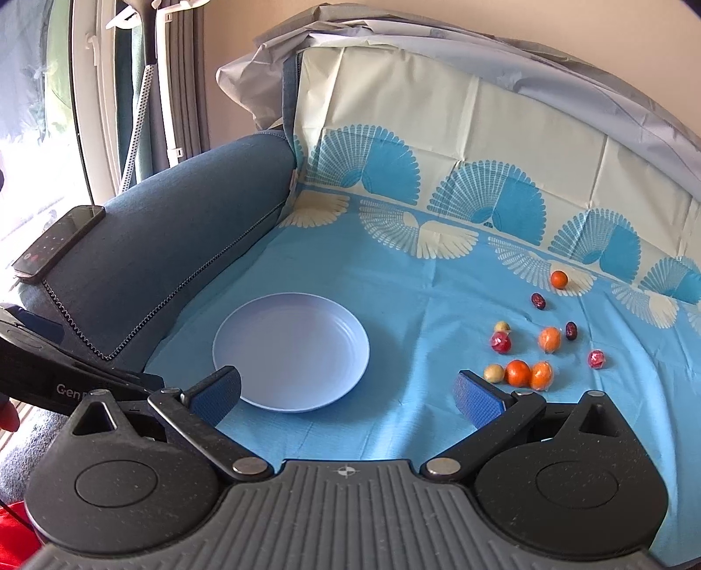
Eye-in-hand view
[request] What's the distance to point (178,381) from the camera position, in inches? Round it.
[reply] 14 inches
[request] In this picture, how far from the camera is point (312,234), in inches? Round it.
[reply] 26 inches
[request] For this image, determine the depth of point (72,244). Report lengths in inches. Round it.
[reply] 12 inches
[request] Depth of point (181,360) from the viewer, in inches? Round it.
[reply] 15 inches
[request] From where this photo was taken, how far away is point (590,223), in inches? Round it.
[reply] 23 inches
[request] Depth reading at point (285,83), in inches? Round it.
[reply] 26 inches
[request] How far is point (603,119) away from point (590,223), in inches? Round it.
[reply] 10 inches
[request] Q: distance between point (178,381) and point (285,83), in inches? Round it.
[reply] 27 inches
